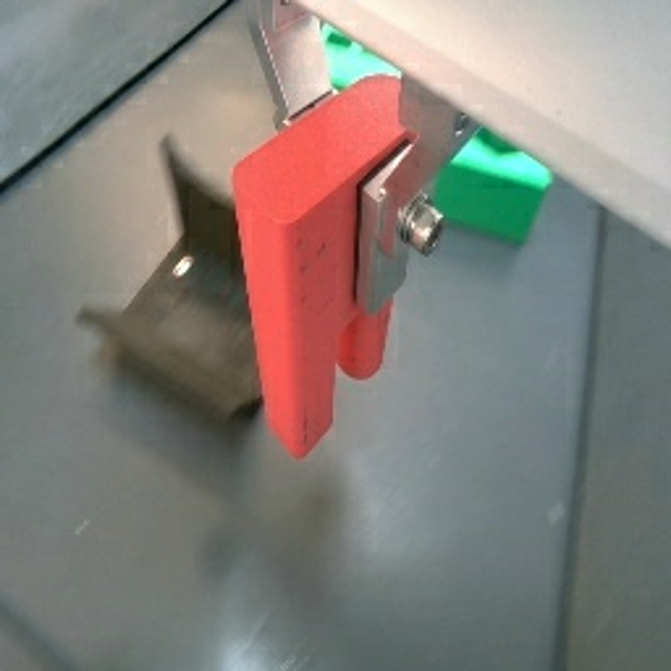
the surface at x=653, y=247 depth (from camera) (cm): 32
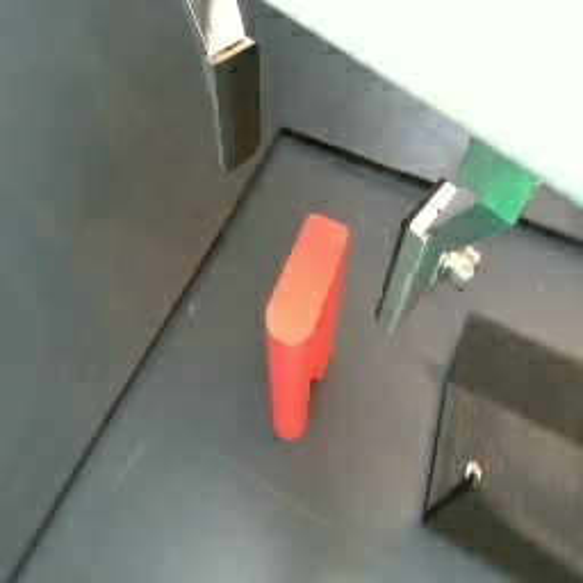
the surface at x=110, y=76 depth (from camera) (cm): 26
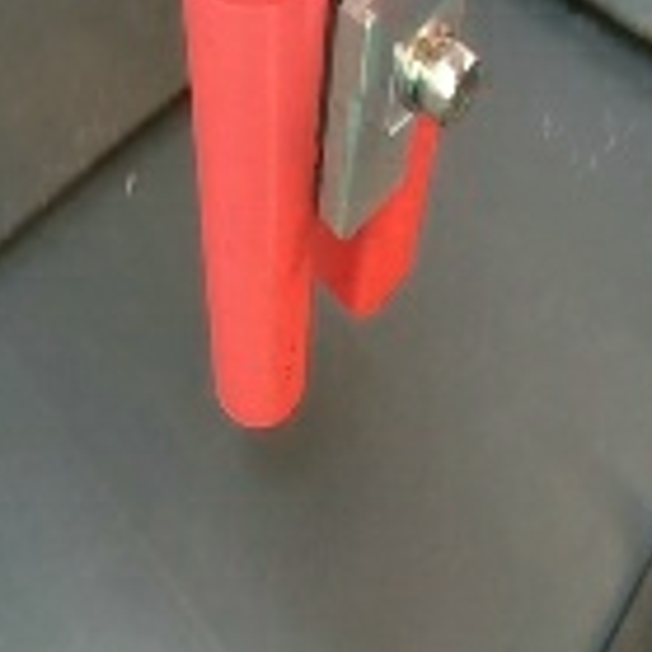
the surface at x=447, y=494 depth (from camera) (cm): 23
